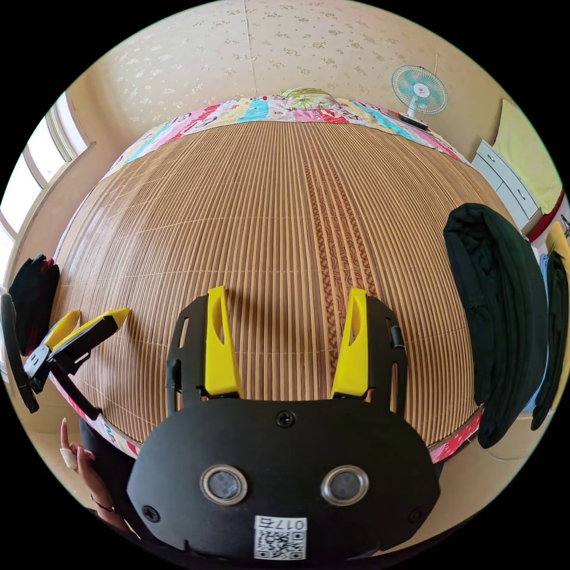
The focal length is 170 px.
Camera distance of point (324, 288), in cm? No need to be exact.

14

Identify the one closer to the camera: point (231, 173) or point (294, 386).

point (294, 386)

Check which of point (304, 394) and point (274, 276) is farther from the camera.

point (274, 276)

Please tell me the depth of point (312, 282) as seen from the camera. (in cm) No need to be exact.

14

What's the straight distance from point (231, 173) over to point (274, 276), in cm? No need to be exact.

20

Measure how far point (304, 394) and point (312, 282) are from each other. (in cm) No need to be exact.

9

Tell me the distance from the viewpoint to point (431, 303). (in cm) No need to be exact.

13

